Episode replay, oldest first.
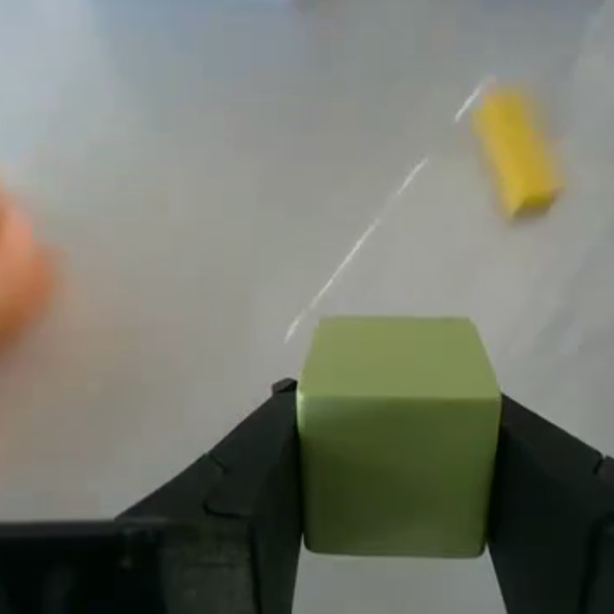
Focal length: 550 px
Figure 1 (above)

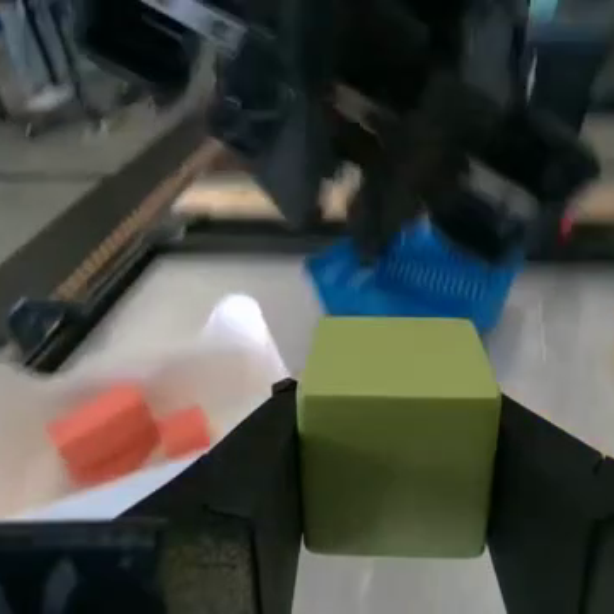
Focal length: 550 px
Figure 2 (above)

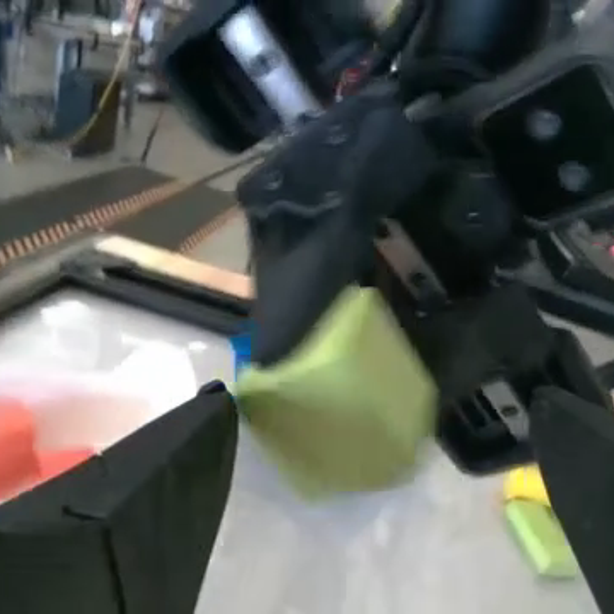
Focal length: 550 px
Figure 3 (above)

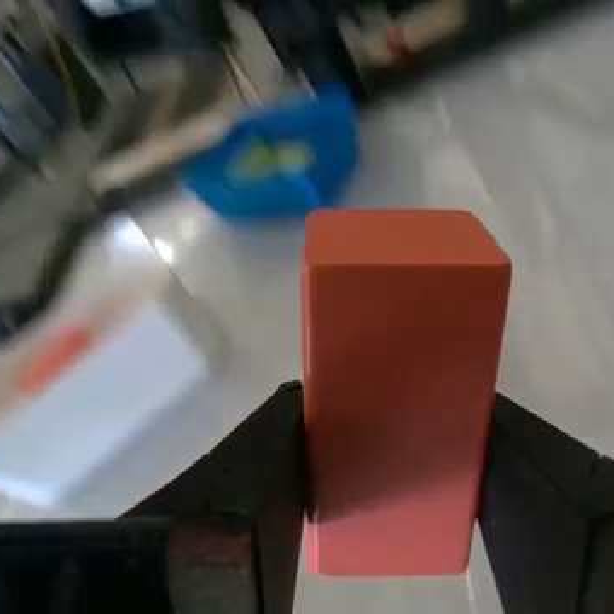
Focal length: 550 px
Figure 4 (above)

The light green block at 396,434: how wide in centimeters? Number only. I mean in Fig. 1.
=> 3.0
